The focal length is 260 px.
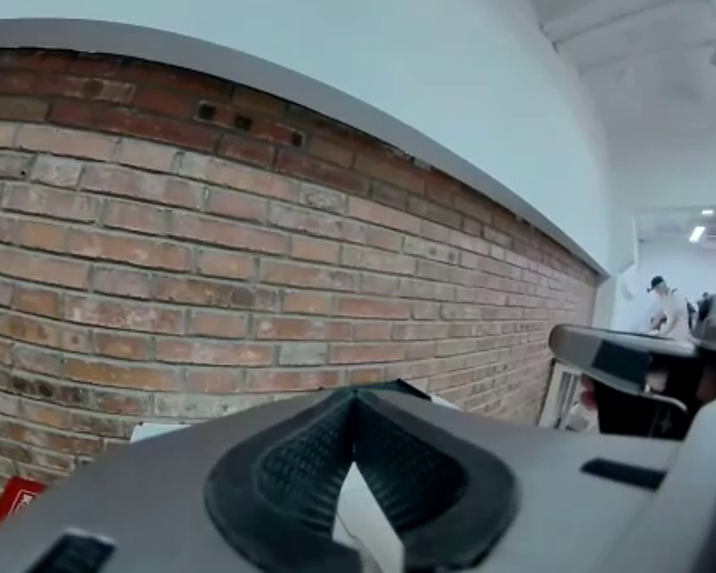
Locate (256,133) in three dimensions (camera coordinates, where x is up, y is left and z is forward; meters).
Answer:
(0.309, 0.207, 0.448)

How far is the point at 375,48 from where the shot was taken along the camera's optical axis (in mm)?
402

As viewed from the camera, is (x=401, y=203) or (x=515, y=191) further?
(x=515, y=191)

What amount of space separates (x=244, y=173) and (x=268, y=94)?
188mm

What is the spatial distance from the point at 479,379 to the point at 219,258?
38.81 inches

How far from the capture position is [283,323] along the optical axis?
527 mm

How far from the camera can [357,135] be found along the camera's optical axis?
0.563 metres

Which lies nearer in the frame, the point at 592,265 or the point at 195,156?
the point at 195,156

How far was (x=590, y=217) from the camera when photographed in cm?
132.2

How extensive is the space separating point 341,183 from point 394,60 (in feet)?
0.986

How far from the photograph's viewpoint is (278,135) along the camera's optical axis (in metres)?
0.471

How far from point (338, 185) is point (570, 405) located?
6.964 feet

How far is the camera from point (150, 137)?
1.139 feet

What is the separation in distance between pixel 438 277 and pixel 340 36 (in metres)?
0.658

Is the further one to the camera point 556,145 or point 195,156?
point 556,145

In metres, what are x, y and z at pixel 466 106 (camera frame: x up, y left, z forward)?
(0.471, -0.291, 0.557)

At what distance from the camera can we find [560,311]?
4.595 ft

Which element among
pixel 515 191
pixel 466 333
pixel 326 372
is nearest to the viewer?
pixel 326 372

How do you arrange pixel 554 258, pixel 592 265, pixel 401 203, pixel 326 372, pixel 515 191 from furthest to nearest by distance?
1. pixel 592 265
2. pixel 554 258
3. pixel 515 191
4. pixel 401 203
5. pixel 326 372

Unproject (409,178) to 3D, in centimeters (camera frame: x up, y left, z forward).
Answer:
(29.6, -14.4, 65.9)

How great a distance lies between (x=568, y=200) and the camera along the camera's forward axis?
3.359ft

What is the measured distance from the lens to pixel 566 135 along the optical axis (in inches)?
40.69

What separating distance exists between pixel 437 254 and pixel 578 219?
109.8 centimetres
